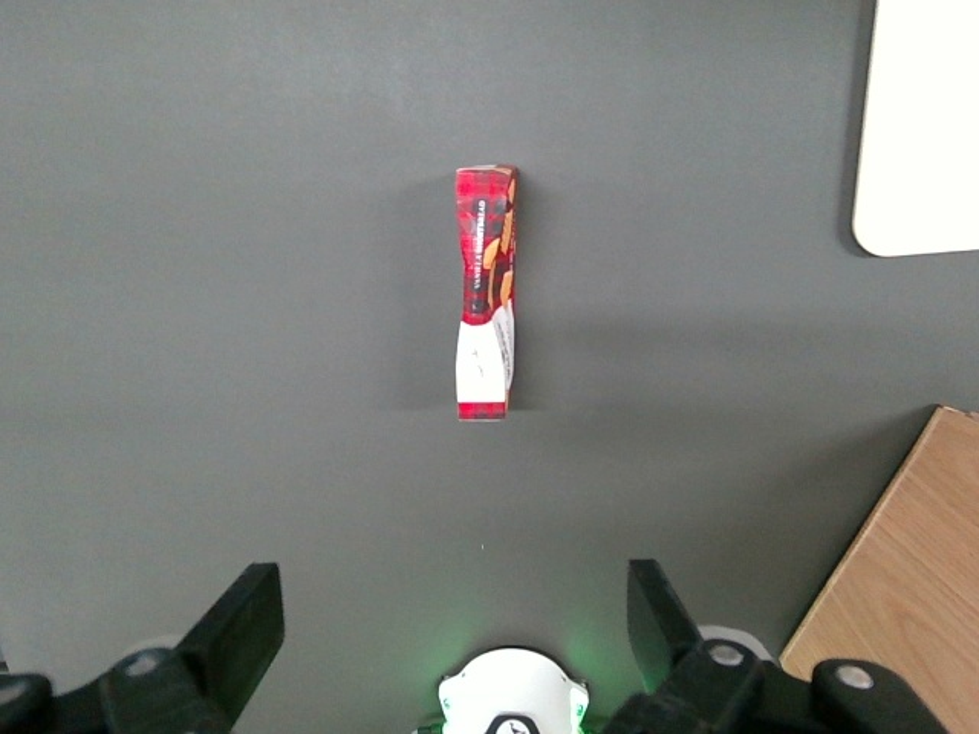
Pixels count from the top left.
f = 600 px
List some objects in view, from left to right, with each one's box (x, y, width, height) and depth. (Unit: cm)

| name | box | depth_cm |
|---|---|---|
| red snack box | [456, 165, 61, 256] | 43.6 |
| wooden board | [782, 408, 197, 324] | 54.5 |
| white board | [854, 0, 125, 257] | 50.5 |

